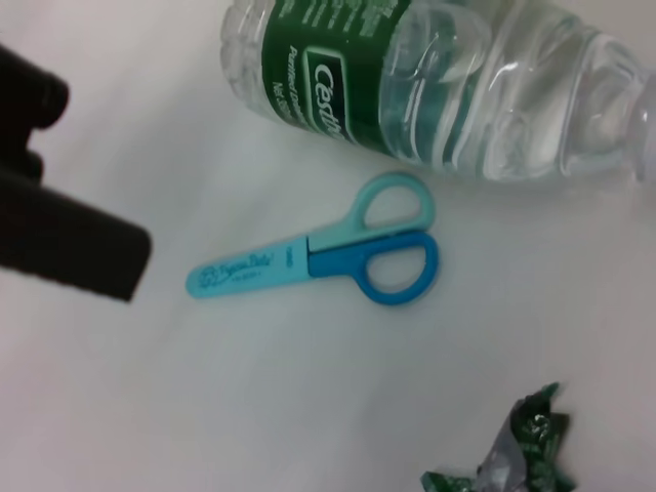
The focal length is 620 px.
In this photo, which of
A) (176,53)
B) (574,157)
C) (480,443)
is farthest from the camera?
(176,53)

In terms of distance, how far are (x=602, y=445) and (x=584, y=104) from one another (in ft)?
0.335

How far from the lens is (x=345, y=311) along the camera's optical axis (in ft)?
0.808

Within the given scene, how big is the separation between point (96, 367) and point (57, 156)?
136 mm

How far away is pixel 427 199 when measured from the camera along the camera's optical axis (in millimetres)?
238

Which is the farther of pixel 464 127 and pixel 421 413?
pixel 421 413

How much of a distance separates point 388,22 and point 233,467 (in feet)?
0.593

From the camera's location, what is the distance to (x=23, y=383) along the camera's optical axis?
13.12 inches

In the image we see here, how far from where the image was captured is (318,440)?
9.39 inches

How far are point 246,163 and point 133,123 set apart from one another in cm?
8.8

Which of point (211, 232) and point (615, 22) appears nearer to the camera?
point (615, 22)

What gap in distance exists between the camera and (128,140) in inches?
13.36

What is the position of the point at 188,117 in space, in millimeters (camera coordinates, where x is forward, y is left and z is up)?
(320, 76, 67)

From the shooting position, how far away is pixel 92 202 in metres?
0.341

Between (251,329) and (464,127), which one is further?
(251,329)

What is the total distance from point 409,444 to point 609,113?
4.99 inches

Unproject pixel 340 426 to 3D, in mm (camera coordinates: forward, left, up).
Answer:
(235, -2, -68)

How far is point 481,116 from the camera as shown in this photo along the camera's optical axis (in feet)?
0.597

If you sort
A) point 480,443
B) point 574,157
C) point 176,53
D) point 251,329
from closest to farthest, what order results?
point 574,157 → point 480,443 → point 251,329 → point 176,53

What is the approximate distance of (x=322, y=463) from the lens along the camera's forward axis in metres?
0.235

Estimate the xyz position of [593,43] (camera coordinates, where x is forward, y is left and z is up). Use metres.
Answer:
(0.176, -0.073, 0.057)

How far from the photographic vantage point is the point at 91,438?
298 mm

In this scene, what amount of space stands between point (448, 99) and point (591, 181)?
0.063 metres
